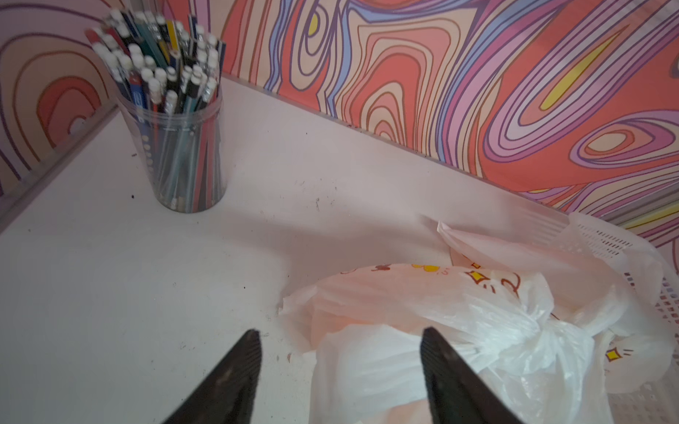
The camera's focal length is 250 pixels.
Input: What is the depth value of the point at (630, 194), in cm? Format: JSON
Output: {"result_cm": 64}
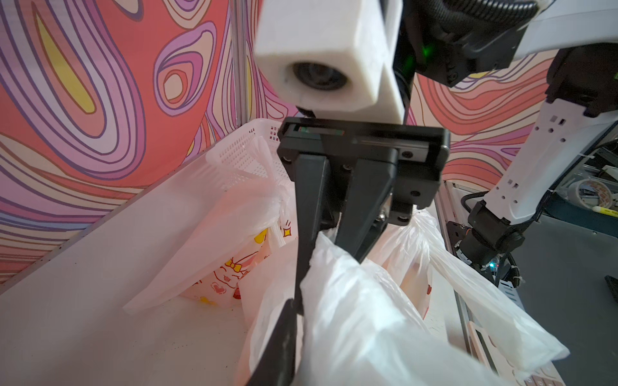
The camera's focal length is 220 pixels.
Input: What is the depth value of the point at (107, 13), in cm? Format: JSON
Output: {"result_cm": 39}
